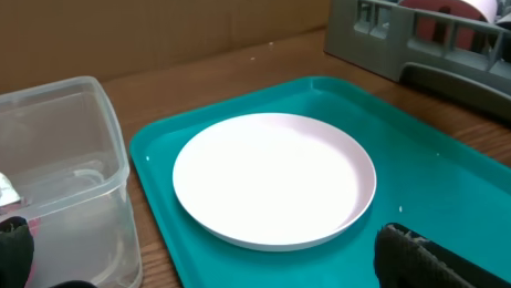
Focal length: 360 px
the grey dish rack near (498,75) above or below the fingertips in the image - above
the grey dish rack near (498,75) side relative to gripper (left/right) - right
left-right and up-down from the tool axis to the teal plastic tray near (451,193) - right by 0.220 metres / down by 0.133 metres
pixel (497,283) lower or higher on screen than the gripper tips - lower
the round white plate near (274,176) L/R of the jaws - right
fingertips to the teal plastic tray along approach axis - 0.182 metres
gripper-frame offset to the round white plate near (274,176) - right by 0.068 metres / down by 0.141 metres / forward by 0.217 metres
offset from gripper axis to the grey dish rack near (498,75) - right by 0.320 metres / down by 0.065 metres
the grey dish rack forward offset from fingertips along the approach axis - 0.296 metres
